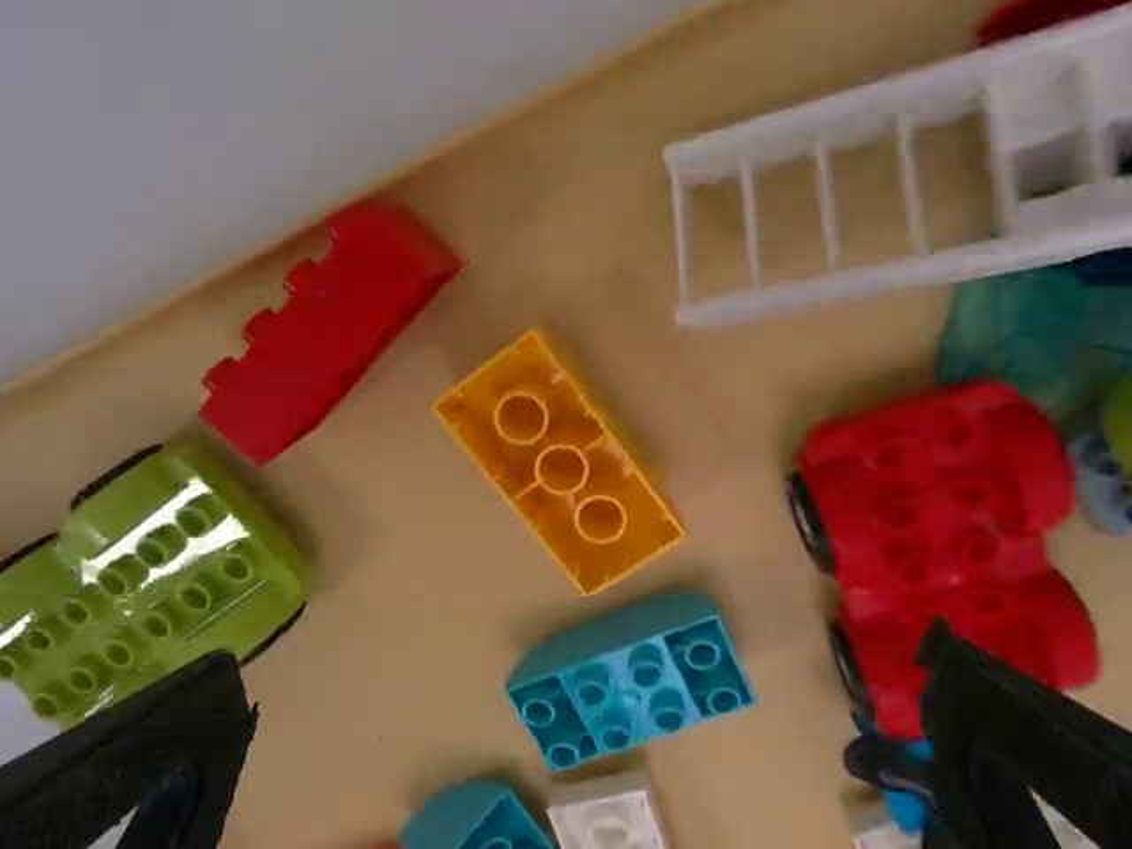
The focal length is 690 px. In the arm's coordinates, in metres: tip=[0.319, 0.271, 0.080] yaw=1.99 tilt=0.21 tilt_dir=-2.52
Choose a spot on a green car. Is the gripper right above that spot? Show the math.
Green car: at (149, 584)
Where the gripper would land: (597, 487)
Error right in the picture ≈ -0.121 m
Error up in the picture ≈ -0.029 m
Picture right, in the arm's axes = (cos(yaw), sin(yaw)) = (cos(1.99), sin(1.99)) = (-0.407, 0.913)
Picture up, in the arm's axes = (-sin(yaw), cos(yaw)) = (-0.913, -0.407)
Move = error right × picture right + error up × picture up = -0.121 × (-0.407, 0.913) + (-0.029) × (-0.913, -0.407) = (0.076, -0.099) m
Goal = tip + move = (0.319, 0.271) + (0.076, -0.099) = (0.395, 0.172) m
Distance to move = √(0.076² + (-0.099)²) = 0.125 m
Lined up (within 0.02 m)? 0.125 ≥ 0.02, so no
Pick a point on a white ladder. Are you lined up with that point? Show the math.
White ladder: at (1062, 234)
Where the gripper would land: (597, 487)
Error right in the picture ≈ 0.087 m
Error up in the picture ≈ 0.060 m
Picture right, in the arm's axes = (cos(yaw), sin(yaw)) = (cos(1.99), sin(1.99)) = (-0.407, 0.913)
Picture up, in the arm's axes = (-sin(yaw), cos(yaw)) = (-0.913, -0.407)
Move = error right × picture right + error up × picture up = 0.087 × (-0.407, 0.913) + 0.060 × (-0.913, -0.407) = (-0.090, 0.055) m
Goal = tip + move = (0.319, 0.271) + (-0.090, 0.055) = (0.229, 0.326) m
Distance to move = √((-0.090)² + 0.055²) = 0.105 m
Lined up (within 0.02 m)? 0.105 ≥ 0.02, so no
